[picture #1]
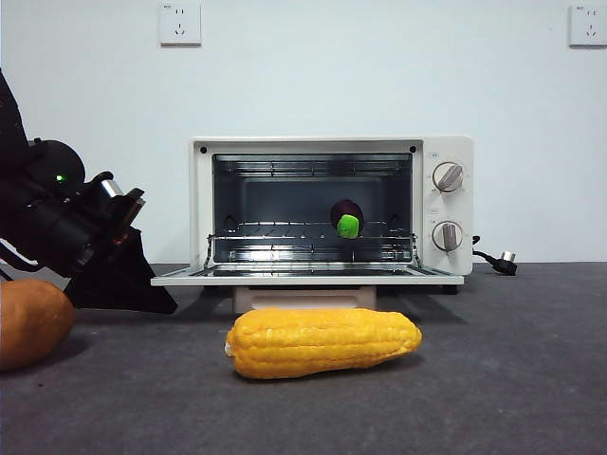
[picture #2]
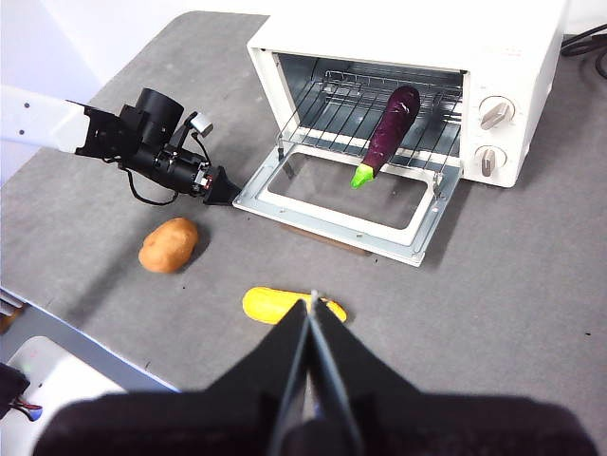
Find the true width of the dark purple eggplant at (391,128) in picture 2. roughly 4 centimetres
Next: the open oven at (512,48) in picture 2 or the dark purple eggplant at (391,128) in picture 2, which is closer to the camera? the open oven
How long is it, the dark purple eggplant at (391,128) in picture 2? roughly 14 centimetres
